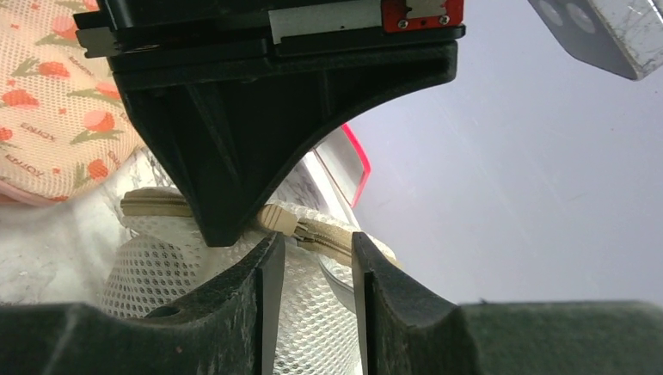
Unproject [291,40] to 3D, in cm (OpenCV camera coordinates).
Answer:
(-1.0, -3.8, 9.7)

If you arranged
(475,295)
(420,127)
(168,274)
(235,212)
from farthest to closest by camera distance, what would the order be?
1. (420,127)
2. (475,295)
3. (168,274)
4. (235,212)

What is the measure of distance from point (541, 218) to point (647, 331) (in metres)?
0.597

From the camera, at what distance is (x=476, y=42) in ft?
1.964

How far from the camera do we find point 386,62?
0.101 meters

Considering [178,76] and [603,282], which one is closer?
[178,76]

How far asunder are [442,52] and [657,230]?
56.9cm

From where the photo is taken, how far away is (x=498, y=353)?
0.102ft

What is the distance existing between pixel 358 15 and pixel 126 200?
14.2cm

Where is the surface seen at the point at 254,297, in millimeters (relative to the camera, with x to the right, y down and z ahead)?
(-19, 27, 91)

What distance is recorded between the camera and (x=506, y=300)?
0.577 metres

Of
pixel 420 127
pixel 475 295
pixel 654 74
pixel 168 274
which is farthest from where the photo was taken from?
pixel 420 127

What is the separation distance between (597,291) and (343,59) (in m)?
0.591

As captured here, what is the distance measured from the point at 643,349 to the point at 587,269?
1.999 feet

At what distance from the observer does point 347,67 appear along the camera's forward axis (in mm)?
112

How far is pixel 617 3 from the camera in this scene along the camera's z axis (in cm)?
9.0

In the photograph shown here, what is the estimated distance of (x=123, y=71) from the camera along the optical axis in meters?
0.107

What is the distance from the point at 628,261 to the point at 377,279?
0.576 m

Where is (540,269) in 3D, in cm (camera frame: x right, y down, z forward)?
(31.5, 12.4, 55.4)

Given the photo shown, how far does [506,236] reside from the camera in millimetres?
578

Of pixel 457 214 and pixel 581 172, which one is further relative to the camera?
pixel 457 214

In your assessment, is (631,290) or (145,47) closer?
(145,47)

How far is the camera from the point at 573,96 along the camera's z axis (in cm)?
53.4
